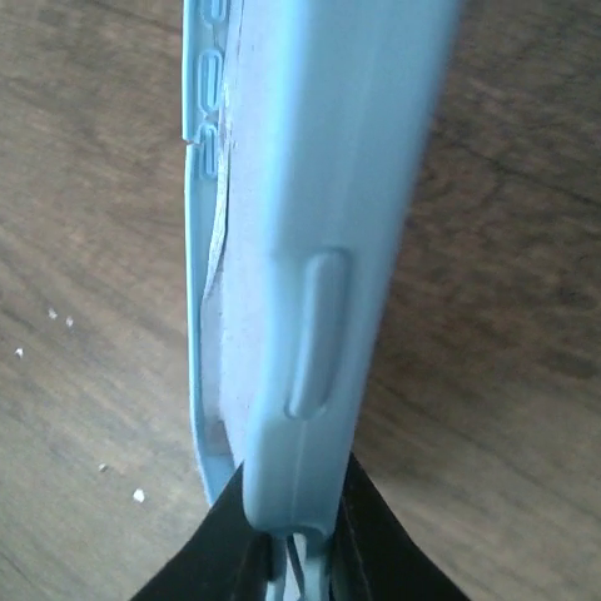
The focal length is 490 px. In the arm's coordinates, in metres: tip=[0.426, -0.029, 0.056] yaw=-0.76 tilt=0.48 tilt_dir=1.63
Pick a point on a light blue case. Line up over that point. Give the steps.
Light blue case: pixel (348, 71)
Spot straight below the gripper: (351, 412)
Offset right in the picture ~ 0.021 m
Offset up in the picture ~ 0.059 m
Picture right, in the arm's axes = (cos(yaw), sin(yaw)) = (cos(-0.76), sin(-0.76)) = (0.725, -0.689)
Picture up, in the arm's axes = (-sin(yaw), cos(yaw)) = (0.689, 0.725)
Move = offset right * picture right + offset up * picture up = 0.021 * (0.725, -0.689) + 0.059 * (0.689, 0.725) = (0.056, 0.028) m
New position = tip + move = (0.426, -0.029) + (0.056, 0.028) = (0.482, -0.001) m
Length of the move = sqrt(0.056**2 + 0.028**2) = 0.063 m
Lined up before the move (within 0.02 m)? 0.063 >= 0.02, so no
